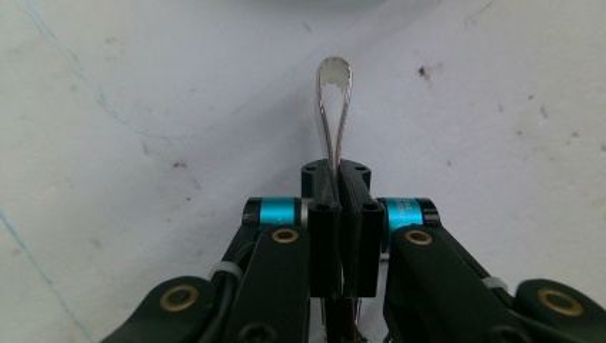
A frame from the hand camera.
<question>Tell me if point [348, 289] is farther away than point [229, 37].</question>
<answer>No</answer>
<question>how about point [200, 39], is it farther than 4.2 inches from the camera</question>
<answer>Yes</answer>
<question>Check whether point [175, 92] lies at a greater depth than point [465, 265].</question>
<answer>Yes</answer>
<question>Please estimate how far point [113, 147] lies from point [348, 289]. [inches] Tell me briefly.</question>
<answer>4.2 inches or so.</answer>
